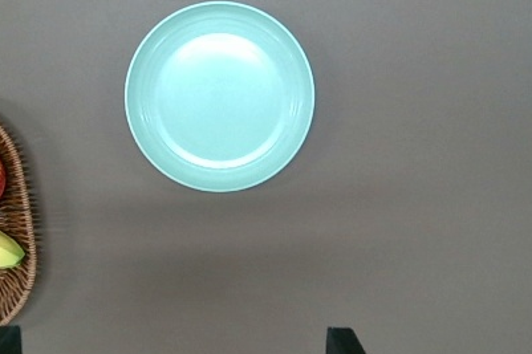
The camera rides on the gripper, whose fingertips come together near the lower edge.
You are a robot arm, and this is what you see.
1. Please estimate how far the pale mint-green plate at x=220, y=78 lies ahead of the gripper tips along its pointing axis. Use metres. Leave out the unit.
0.398
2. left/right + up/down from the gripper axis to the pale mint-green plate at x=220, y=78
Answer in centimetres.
right: 2.3, up: 9.7
